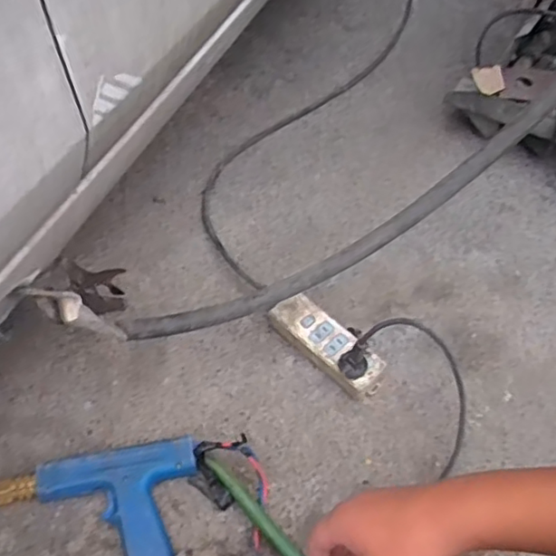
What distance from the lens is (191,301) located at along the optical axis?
838 millimetres

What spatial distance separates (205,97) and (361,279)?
452mm

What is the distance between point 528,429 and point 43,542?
1.850ft

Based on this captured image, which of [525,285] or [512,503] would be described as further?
[525,285]

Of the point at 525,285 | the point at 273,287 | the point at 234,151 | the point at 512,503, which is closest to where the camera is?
the point at 512,503

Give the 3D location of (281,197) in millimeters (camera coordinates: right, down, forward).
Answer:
(5, -121, 962)

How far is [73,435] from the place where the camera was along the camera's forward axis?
0.705 m

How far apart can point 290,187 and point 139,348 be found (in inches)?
14.08

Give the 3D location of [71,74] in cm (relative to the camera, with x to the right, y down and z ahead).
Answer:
(-15.0, -14.7, 45.9)

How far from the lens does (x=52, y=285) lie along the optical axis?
1.885 ft

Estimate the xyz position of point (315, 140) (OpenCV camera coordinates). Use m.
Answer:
(0.062, -0.226, 1.049)

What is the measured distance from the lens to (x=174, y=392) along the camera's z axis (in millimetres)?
748

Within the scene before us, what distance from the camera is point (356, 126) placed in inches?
42.22

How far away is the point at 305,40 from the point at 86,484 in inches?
36.20

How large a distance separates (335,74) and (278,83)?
4.26 inches

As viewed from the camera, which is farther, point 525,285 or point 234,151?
point 234,151

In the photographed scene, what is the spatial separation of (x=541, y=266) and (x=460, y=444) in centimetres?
33.4

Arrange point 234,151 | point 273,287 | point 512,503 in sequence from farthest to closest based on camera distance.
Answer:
1. point 234,151
2. point 273,287
3. point 512,503

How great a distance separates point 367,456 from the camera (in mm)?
709

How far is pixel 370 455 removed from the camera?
71.0 centimetres

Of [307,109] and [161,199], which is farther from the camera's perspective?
[307,109]

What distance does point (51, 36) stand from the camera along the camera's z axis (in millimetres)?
430

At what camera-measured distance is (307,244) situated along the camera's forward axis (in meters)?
0.916
